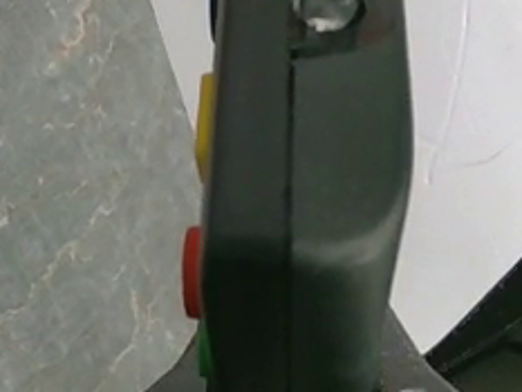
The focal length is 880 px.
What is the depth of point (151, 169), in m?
0.657
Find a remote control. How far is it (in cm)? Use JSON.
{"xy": [308, 68], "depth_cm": 6.0}
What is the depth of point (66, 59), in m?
0.566
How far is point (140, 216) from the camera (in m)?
0.608
